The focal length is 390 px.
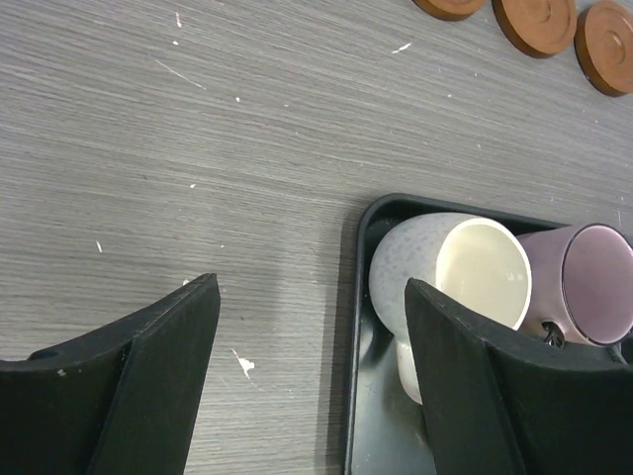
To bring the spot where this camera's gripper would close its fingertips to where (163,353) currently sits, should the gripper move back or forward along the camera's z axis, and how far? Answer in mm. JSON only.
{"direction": "back", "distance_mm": 54}

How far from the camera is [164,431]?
96 mm

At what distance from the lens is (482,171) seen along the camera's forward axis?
0.357 meters

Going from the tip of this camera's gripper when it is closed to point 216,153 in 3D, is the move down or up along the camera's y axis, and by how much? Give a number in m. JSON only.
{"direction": "up", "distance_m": 0.076}

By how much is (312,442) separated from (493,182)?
0.899 feet

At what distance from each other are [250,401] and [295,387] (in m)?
0.032

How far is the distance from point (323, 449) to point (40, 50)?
0.324 metres

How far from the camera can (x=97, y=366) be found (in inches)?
2.62

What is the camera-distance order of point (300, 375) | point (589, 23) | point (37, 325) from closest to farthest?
point (37, 325) < point (300, 375) < point (589, 23)

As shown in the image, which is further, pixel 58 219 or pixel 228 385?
pixel 228 385

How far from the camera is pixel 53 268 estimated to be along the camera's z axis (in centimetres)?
22.8

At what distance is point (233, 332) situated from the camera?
10.35 inches

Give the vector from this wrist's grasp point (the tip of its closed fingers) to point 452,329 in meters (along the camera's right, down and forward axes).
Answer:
(0.036, 0.006, -0.053)

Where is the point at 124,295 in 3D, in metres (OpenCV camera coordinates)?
(-0.121, 0.035, 0.241)

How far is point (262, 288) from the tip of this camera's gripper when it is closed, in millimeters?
130

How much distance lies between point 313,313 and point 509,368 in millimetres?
221

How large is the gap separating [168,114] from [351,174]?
0.140m

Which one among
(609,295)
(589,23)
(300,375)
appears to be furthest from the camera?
(589,23)

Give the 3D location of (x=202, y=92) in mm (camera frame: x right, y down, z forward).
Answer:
(-80, -103, 270)

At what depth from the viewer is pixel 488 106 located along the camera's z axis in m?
0.368

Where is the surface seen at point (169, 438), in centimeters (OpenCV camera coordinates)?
(-3.8, 5.2, 9.9)

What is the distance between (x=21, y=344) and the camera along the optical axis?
219mm

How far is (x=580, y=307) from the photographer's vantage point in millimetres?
319

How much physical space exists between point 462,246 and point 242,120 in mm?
186

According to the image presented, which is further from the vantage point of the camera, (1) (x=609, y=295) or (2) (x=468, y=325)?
(1) (x=609, y=295)

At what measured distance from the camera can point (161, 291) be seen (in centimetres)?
24.9

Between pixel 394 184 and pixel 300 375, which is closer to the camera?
pixel 300 375
